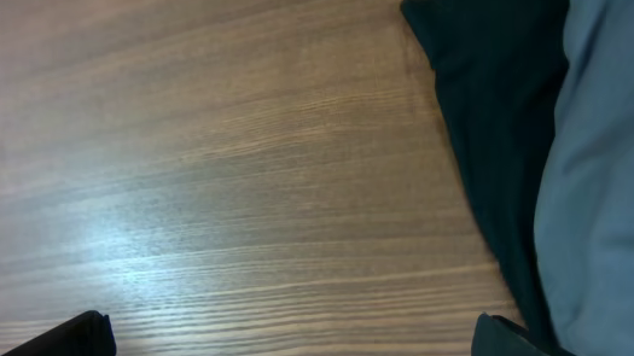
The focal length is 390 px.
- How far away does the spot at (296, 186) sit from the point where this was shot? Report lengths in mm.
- 331 millimeters
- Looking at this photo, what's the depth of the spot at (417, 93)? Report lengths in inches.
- 13 inches
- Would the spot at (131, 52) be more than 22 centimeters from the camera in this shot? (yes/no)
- Yes
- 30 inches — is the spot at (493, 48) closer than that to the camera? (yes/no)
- Yes
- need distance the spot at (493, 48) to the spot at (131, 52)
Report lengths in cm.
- 36 centimeters
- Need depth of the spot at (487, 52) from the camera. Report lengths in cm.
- 32 centimeters
